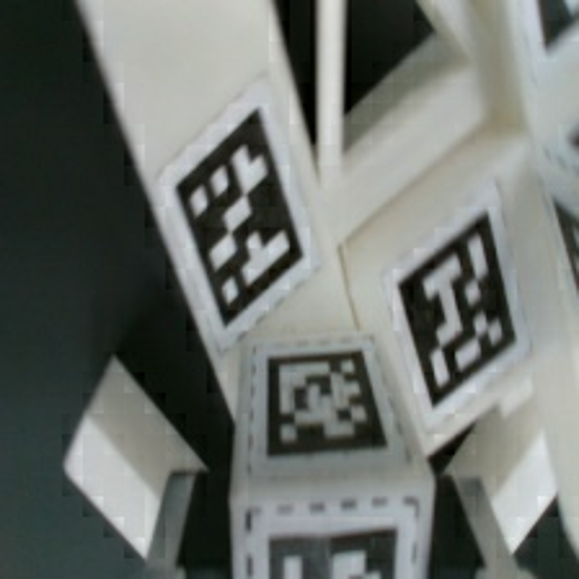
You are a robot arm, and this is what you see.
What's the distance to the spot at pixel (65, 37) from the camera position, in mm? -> Estimated at 172 mm.
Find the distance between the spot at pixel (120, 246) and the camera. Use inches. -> The spot at pixel (120, 246) sits about 7.5 in away.
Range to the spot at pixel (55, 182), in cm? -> 18.5 cm.
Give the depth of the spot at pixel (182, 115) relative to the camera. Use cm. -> The spot at pixel (182, 115) sits about 8.7 cm away.
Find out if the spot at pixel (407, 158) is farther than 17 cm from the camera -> No.
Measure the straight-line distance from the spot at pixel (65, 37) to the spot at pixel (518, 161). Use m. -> Approximately 0.172 m.
